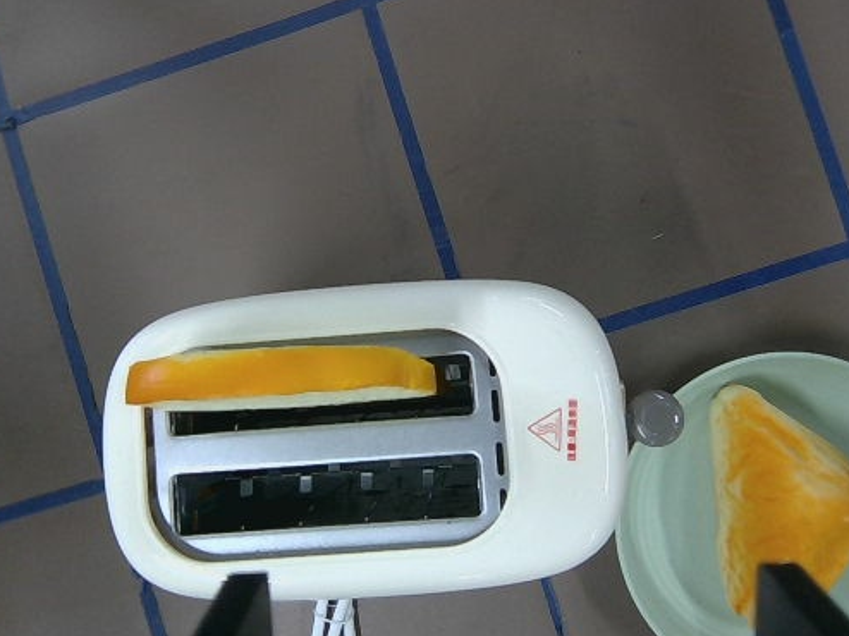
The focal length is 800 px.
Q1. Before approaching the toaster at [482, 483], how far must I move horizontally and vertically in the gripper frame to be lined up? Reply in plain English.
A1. To center the toaster at [482, 483] on the tool axis, the gripper moves 0.1 in right and 1.5 in down.

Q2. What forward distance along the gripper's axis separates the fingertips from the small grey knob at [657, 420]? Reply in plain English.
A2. Along the tool axis, the small grey knob at [657, 420] sits beyond the tool tip by 7.3 in.

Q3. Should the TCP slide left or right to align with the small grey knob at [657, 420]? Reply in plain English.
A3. To line up with the small grey knob at [657, 420], the gripper must shift right.

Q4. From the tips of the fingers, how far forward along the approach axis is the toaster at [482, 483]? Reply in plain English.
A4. The toaster lies ahead of the gripper tips, along the gripper axis, by 6.6 in.

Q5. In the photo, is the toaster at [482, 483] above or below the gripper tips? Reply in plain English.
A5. In the photo, the toaster at [482, 483] is above the gripper tips.

